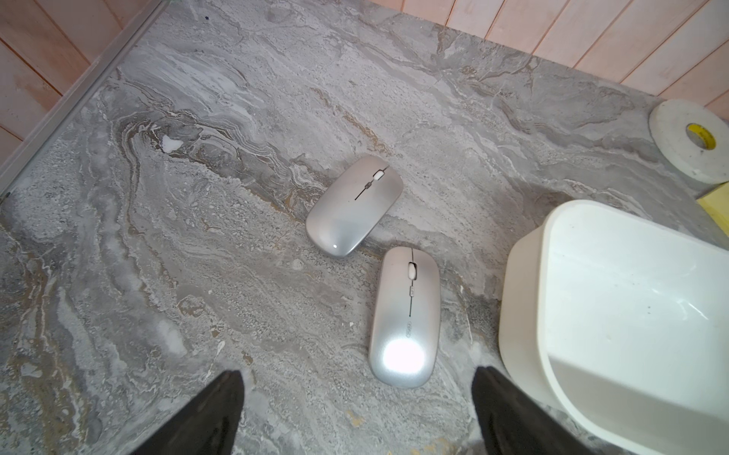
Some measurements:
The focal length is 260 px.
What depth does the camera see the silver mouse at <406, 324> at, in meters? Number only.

0.203

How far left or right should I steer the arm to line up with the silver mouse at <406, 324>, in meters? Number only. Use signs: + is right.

+0.038

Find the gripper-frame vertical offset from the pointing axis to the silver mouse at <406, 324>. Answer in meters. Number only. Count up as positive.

-0.065

